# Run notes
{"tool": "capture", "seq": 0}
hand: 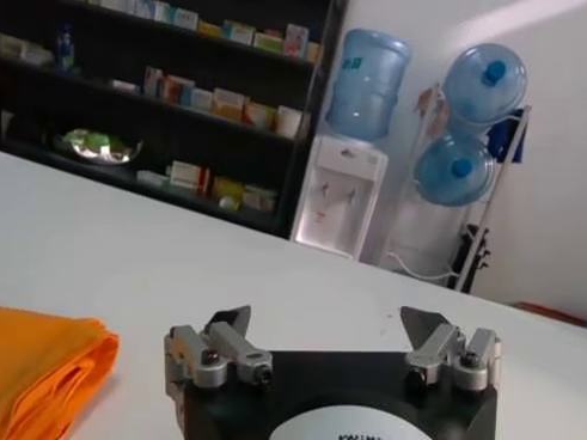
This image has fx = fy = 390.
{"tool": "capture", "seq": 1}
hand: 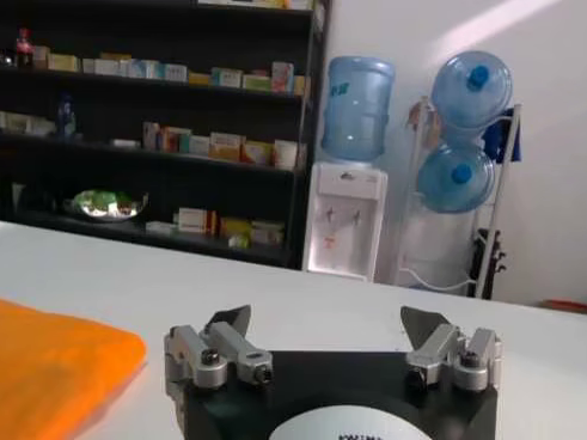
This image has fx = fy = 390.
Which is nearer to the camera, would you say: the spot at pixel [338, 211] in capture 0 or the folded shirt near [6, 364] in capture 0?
folded shirt near [6, 364] in capture 0
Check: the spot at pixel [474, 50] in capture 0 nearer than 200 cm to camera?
Yes
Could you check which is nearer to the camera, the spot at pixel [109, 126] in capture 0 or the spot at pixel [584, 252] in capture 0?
spot at pixel [584, 252] in capture 0
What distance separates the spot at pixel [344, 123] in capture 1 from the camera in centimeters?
157
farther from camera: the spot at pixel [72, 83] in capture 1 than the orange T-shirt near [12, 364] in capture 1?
Yes
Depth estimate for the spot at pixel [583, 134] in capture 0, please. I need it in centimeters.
166
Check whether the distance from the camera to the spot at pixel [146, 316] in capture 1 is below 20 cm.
No
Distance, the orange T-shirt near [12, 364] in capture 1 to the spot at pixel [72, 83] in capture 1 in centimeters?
213
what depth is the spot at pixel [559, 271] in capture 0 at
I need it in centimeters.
184
